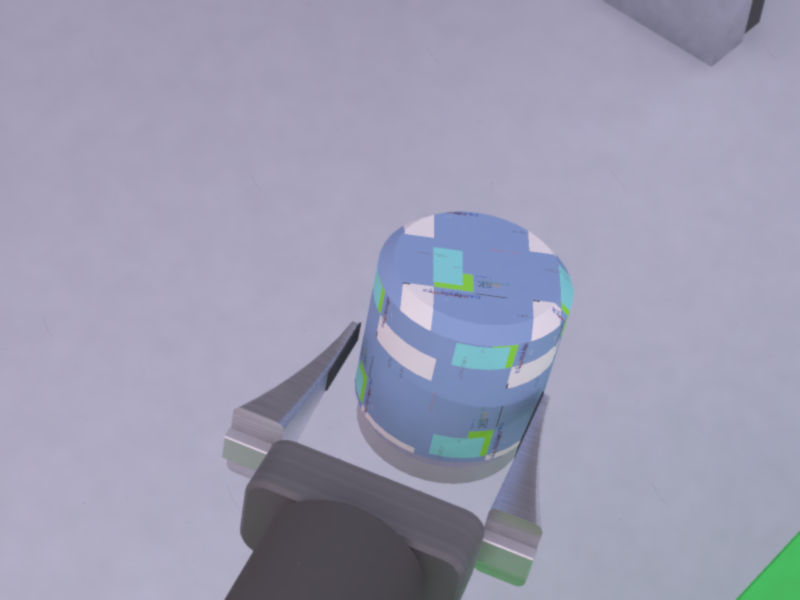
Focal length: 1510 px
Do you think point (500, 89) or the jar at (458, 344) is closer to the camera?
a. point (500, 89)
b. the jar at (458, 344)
b
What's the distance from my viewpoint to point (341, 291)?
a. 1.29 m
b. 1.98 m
b
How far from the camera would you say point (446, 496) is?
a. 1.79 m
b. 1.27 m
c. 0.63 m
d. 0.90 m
a
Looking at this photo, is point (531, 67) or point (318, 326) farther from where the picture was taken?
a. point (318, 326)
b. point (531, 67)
b
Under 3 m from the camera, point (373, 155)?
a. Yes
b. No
a
